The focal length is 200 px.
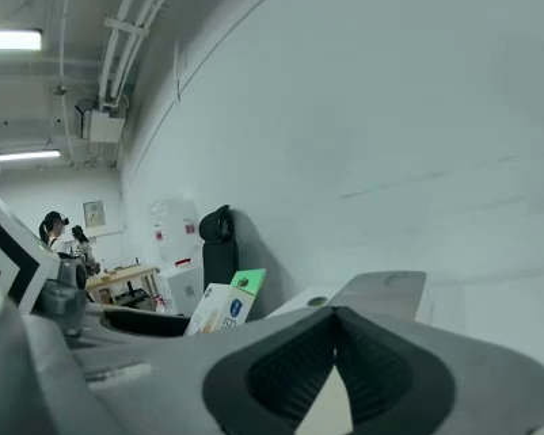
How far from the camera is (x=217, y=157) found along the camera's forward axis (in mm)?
1150

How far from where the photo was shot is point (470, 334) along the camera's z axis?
0.769 feet

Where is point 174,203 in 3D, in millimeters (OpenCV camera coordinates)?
(-669, -85, 1422)

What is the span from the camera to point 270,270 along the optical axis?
958mm

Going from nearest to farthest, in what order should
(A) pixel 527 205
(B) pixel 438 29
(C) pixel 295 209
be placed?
(A) pixel 527 205
(B) pixel 438 29
(C) pixel 295 209

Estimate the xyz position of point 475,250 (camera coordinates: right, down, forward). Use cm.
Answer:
(50.4, 9.6, 35.1)

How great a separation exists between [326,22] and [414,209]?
74.5cm

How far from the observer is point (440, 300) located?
0.371 meters

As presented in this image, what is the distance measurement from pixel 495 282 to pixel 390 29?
80.4cm

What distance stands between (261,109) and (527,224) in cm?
102.0

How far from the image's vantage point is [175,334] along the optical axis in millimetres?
193

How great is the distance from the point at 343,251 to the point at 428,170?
0.376 meters

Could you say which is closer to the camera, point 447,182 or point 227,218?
point 447,182

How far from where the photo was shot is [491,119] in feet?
0.892

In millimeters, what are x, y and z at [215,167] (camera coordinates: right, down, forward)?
(-330, -279, 1183)

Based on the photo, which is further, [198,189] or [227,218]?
[198,189]

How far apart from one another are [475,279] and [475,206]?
20.4cm

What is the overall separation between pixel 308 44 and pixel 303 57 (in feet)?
0.193

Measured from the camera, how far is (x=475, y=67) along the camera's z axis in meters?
0.267

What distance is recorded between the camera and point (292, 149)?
0.750 metres

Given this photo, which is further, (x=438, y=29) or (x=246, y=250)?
(x=246, y=250)

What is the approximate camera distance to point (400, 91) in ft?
1.412

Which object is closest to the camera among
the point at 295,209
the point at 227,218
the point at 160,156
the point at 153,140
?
the point at 295,209
